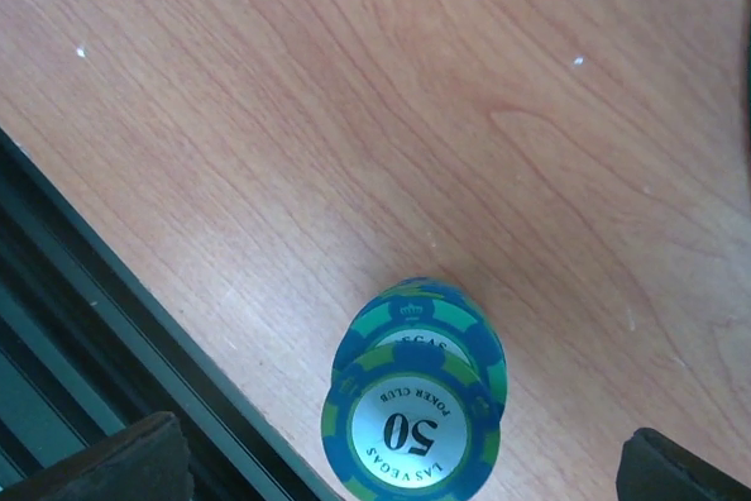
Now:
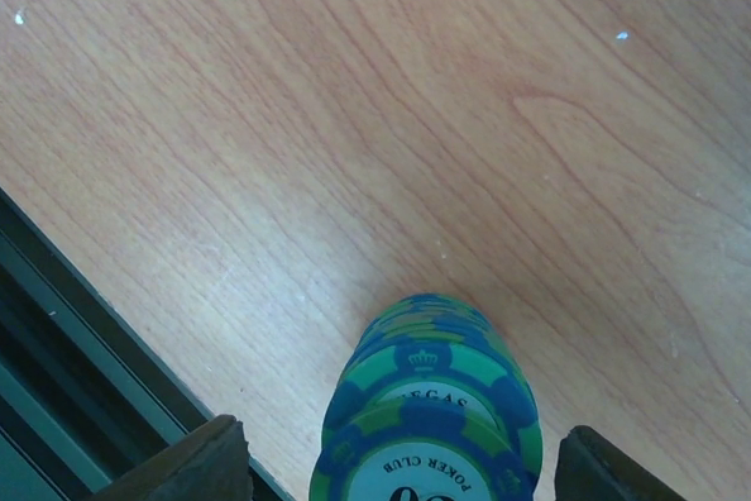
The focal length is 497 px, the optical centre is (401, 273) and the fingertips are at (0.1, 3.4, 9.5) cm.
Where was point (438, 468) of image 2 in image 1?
[423, 397]
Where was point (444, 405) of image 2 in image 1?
[428, 347]
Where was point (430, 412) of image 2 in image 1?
[417, 352]
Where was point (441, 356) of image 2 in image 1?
[426, 308]
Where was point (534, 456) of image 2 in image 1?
[499, 387]
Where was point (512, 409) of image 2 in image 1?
[482, 349]
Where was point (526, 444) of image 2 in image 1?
[493, 378]
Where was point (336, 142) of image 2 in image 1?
[343, 150]
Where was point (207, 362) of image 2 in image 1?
[232, 340]
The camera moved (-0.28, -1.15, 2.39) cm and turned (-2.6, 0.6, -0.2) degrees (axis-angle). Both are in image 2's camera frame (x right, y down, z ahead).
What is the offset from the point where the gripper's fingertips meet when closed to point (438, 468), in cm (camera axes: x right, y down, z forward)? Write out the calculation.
In image 1: (423, 397)
Lens distortion: small
With the camera's turn undone = (423, 397) rotated by (2.6, -0.6, 0.2) degrees = (417, 373)
Shift in y = 373 - 468 = -95 px
Pixels from centre = 373 - 273 = 100 px
Depth = (focal length * move down - pixels from centre * move ahead) / shift = (497 * (-1.15) - 100 * 2.39) / (-95) = (-571.55 - 239) / (-95) = -810.55 / (-95) = 8.5 cm
Right of the camera = (x - centre x) * depth / focal length = (438 - 401) * 8.5 / 497 = 0.6 cm
Down from the camera = (y - centre y) * depth / focal length = (468 - 273) * 8.5 / 497 = 3.3 cm
Offset = (right, down, depth) - fingertips = (0.6, 3.3, 8.5) - (0.1, 3.4, 9.5) = (0.5, -0.1, -1.0) cm
Would the fingertips close on that exact spot? yes
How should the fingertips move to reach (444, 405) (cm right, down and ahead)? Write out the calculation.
In image 1: (428, 347)
Lens distortion: small
With the camera's turn undone = (428, 347) rotated by (2.6, -0.6, 0.2) degrees = (422, 324)
Shift in y = 324 - 405 = -81 px
Pixels from centre = 324 - 273 = 51 px
Depth = (focal length * move down - pixels from centre * move ahead) / shift = (497 * (-1.15) - 51 * 2.39) / (-81) = (-571.55 - 121.89) / (-81) = -693.44 / (-81) = 8.6 cm
Right of the camera = (x - centre x) * depth / focal length = (444 - 401) * 8.6 / 497 = 0.7 cm
Down from the camera = (y - centre y) * depth / focal length = (405 - 273) * 8.6 / 497 = 2.3 cm
Offset = (right, down, depth) - fingertips = (0.7, 2.3, 8.6) - (0.1, 3.4, 9.5) = (0.6, -1.1, -0.9) cm
Would the fingertips close on that exact spot? maybe
